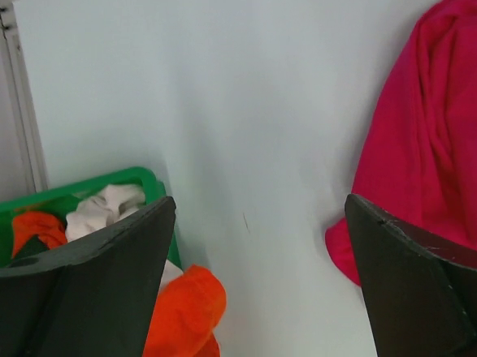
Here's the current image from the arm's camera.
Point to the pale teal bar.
This photo doesn't show any pale teal bar.
What's the camera's distance to the crimson-pink t-shirt at [455, 130]?
The camera is 30.2 centimetres from the crimson-pink t-shirt at [455, 130].
